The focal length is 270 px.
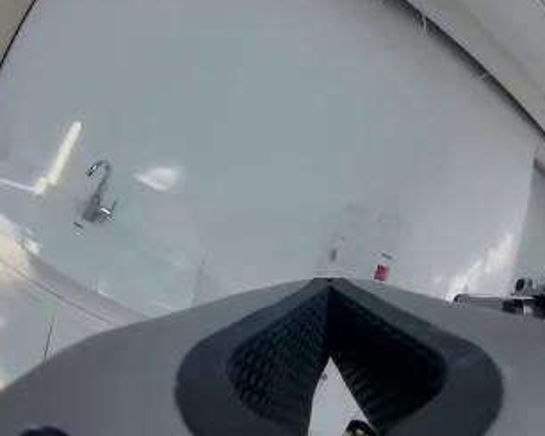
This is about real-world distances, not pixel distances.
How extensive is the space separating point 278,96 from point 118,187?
882 millimetres

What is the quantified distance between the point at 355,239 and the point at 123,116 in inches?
46.00

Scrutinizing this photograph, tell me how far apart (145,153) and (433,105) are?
1.753 meters

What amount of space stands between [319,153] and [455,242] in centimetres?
116.8

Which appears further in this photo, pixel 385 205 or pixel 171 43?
pixel 385 205

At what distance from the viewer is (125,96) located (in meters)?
1.150

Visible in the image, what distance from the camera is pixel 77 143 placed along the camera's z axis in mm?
1134

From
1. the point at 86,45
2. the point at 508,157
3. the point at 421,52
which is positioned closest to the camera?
the point at 86,45

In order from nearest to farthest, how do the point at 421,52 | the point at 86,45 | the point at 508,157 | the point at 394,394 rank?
the point at 394,394, the point at 86,45, the point at 421,52, the point at 508,157

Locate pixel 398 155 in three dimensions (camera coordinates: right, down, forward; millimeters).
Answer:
(745, -354, 1463)

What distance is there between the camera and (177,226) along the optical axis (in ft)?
4.161

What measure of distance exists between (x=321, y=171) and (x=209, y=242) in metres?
0.655

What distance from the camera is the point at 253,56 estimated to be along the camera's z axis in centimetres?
123.7

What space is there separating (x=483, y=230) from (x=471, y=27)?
5.129 feet

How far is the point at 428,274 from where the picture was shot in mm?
1596

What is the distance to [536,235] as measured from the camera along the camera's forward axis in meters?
2.090

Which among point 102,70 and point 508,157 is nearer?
point 102,70

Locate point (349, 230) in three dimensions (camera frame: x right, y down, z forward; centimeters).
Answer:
(31.6, 5.9, 110.3)

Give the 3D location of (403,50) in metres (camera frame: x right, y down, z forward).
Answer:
(0.843, -1.087, 1.400)

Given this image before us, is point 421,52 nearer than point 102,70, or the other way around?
point 102,70

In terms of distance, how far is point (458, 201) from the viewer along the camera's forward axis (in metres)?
1.601

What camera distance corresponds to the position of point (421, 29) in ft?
4.626

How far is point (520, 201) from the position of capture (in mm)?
1786
